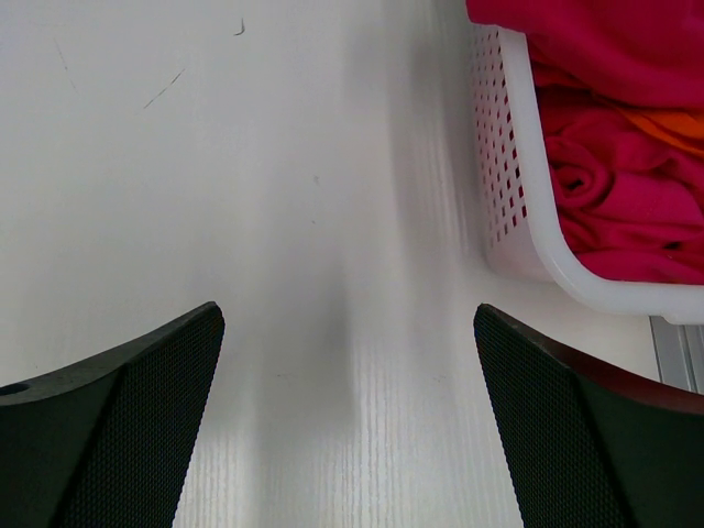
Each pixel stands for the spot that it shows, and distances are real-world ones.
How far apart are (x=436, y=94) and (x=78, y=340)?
0.272 meters

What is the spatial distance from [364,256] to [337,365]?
6.7cm

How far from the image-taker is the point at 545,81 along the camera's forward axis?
22.6 cm

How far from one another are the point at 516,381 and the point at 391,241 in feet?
0.541

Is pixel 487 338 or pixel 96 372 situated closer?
pixel 96 372

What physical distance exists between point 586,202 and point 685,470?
0.188 meters

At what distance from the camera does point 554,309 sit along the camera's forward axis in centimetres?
28.4

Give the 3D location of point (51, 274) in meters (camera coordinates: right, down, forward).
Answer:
(-0.161, 0.006, 0.227)

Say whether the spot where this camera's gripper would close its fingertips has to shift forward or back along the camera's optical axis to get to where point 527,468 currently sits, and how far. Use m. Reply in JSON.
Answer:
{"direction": "back", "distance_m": 0.042}

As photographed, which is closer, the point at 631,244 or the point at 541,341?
the point at 541,341

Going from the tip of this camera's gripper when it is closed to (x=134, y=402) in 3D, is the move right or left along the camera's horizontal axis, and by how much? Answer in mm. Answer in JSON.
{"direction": "left", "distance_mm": 45}

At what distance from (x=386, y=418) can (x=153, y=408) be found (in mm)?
168

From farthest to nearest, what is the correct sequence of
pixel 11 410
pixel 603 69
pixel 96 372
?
pixel 603 69 → pixel 96 372 → pixel 11 410

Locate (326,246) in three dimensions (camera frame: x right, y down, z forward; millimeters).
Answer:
(-17, -10, 262)

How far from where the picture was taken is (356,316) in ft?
0.840

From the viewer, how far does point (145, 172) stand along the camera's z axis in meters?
0.250

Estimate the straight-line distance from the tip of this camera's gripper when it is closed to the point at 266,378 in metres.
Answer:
0.109

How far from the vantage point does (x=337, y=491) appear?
0.231m

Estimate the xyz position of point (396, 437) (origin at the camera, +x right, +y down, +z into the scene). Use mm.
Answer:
(24, 99, 244)

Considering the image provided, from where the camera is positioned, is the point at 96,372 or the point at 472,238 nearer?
the point at 96,372

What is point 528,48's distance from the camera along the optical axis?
0.665ft

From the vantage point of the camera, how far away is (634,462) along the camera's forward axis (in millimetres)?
67

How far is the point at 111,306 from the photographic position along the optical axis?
0.230m

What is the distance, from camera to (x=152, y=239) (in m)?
0.242

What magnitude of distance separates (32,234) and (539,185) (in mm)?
257

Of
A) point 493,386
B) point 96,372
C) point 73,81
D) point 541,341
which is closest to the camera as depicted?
point 96,372

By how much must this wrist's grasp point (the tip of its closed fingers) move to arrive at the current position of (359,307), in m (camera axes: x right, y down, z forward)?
(0.006, 0.008, 0.108)
